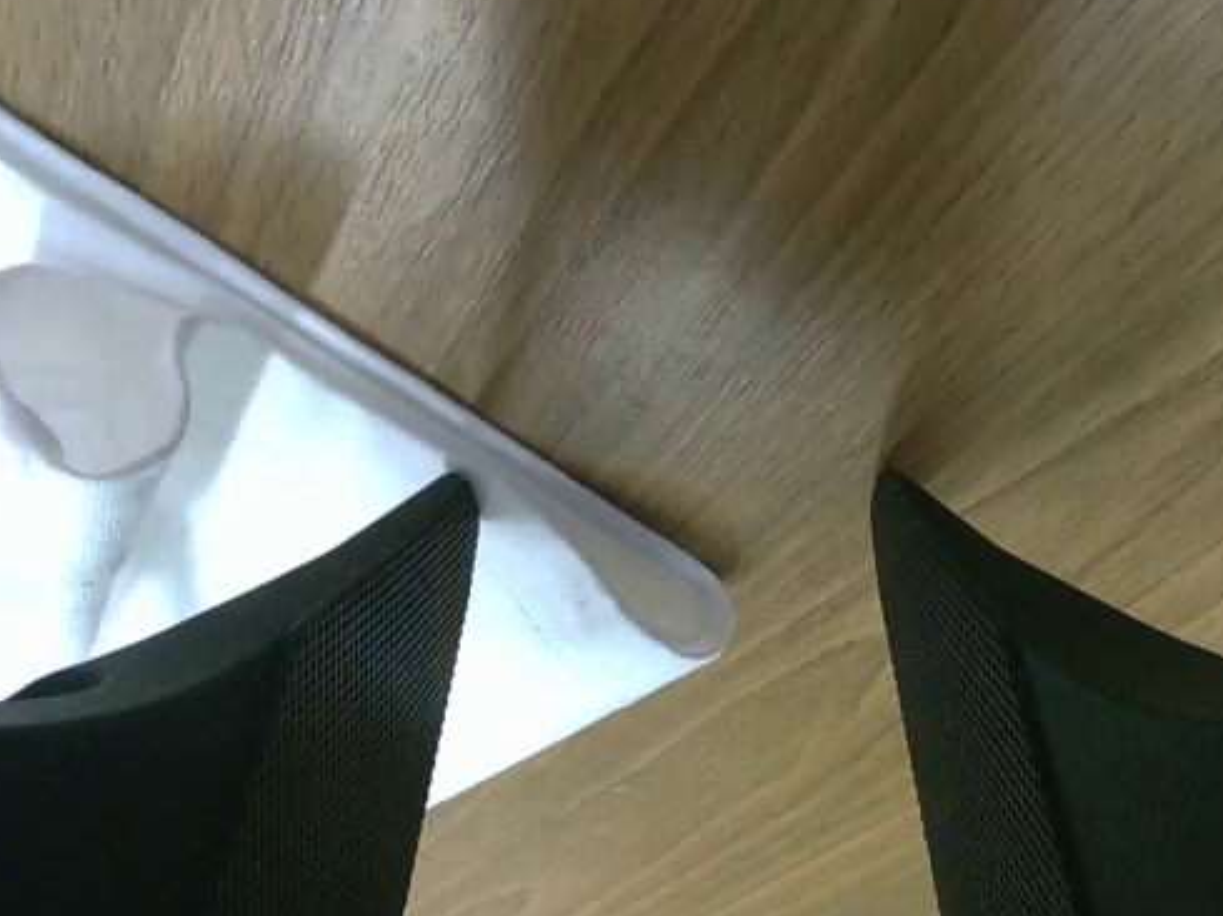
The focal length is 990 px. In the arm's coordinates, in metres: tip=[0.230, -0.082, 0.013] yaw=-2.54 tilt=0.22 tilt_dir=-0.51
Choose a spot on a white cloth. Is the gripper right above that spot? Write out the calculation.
White cloth: pixel (141, 434)
Where the gripper would land: (670, 476)
Offset right in the picture ≈ -0.082 m
Offset up in the picture ≈ 0.006 m
Picture right, in the arm's axes = (cos(yaw), sin(yaw)) = (cos(-2.54), sin(-2.54)) = (-0.824, -0.566)
Picture up, in the arm's axes = (-sin(yaw), cos(yaw)) = (0.566, -0.824)
Move = offset right × picture right + offset up × picture up = -0.082 × (-0.824, -0.566) + 0.006 × (0.566, -0.824) = (0.071, 0.041) m
New position = tip + move = (0.230, -0.082) + (0.071, 0.041) = (0.301, -0.041) m
Distance to move = √(0.071² + 0.041²) = 0.082 m
Lined up (within 0.02 m)? 0.082 ≥ 0.02, so no
